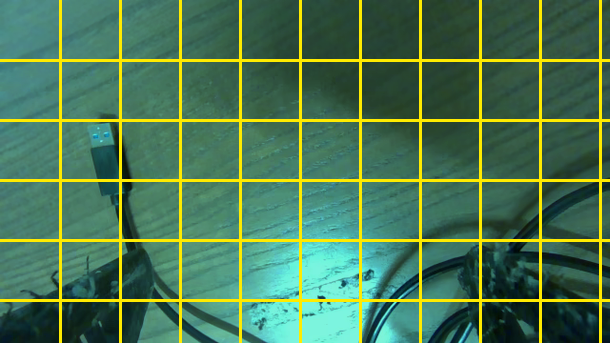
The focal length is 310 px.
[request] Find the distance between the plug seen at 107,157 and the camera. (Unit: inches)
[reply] 6.9
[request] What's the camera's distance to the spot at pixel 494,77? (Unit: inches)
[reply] 5.2
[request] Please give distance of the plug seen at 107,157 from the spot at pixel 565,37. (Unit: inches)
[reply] 9.1
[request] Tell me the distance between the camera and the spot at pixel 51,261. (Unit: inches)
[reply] 8.0
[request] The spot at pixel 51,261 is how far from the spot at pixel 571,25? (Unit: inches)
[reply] 12.2
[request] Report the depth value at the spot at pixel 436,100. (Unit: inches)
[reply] 5.5
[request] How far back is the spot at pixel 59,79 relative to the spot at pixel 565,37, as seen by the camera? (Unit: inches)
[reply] 2.0
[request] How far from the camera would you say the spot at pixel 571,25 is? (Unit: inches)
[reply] 4.9
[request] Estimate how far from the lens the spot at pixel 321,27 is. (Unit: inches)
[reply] 5.7
